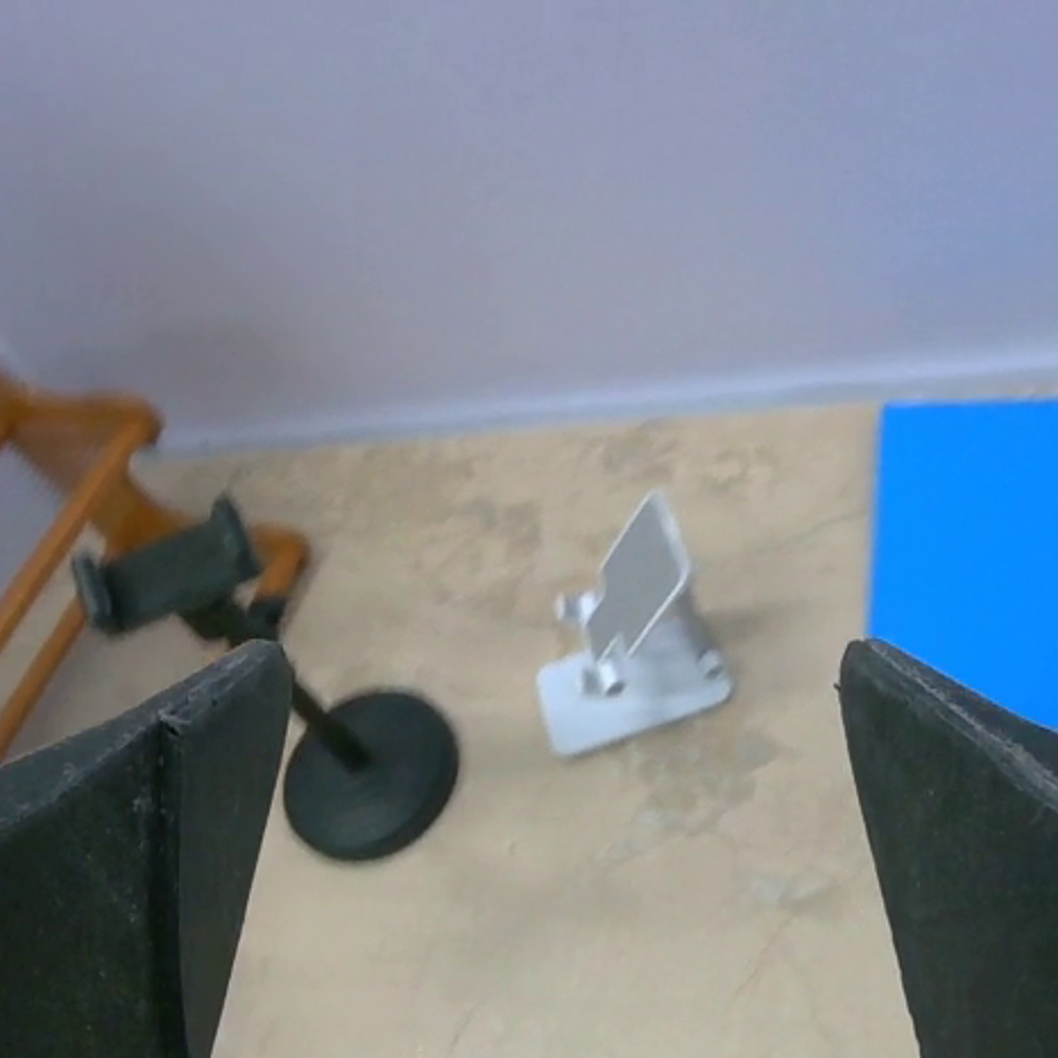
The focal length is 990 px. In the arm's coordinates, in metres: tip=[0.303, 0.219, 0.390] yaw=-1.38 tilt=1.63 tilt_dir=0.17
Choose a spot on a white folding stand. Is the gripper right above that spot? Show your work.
White folding stand: at (644, 599)
Spot straight below the gripper: below the picture
Error right in the picture ≈ -0.042 m
Error up in the picture ≈ 0.236 m
Picture right, in the arm's axes = (cos(yaw), sin(yaw)) = (cos(-1.38), sin(-1.38)) = (0.190, -0.982)
Picture up, in the arm's axes = (-sin(yaw), cos(yaw)) = (0.982, 0.190)
Move = error right × picture right + error up × picture up = -0.042 × (0.190, -0.982) + 0.236 × (0.982, 0.190) = (0.224, 0.086) m
Target = tip + move = (0.303, 0.219) + (0.224, 0.086) = (0.527, 0.305) m
Length of the move = √(0.224² + 0.086²) = 0.240 m
Lined up (within 0.02 m)? 0.240 ≥ 0.02, so no
